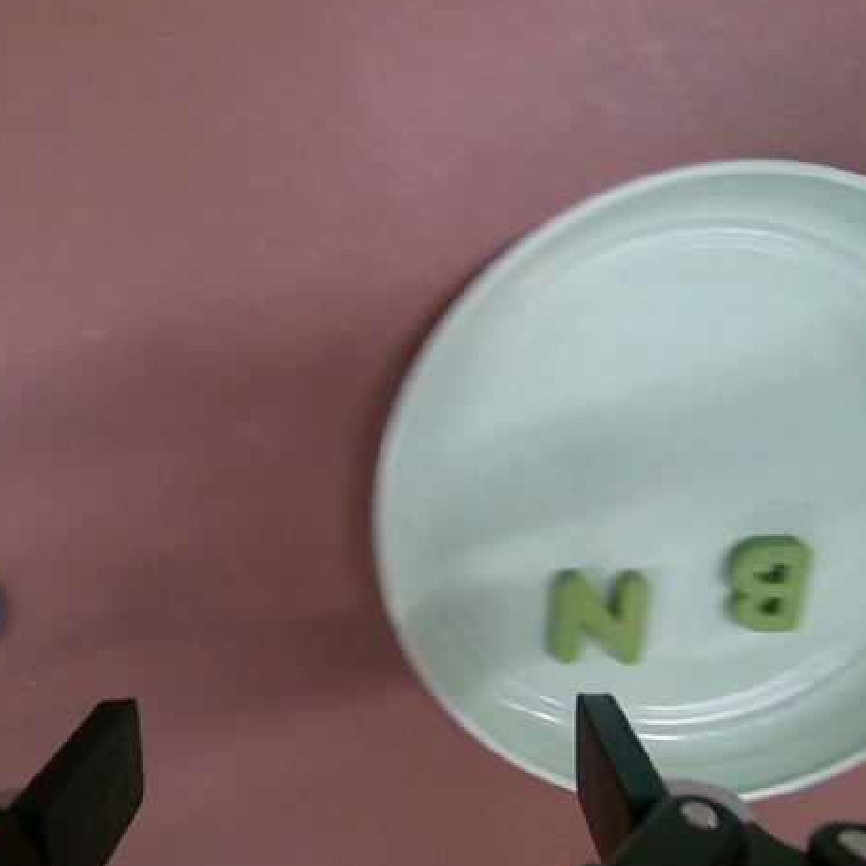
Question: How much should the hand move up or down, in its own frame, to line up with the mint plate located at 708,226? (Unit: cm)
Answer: 11.5 up

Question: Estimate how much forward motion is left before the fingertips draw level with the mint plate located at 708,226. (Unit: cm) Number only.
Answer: 5.8

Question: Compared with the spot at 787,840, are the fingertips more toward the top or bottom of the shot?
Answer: top

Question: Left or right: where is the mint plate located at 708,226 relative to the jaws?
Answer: right

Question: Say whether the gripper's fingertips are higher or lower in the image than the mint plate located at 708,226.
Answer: lower

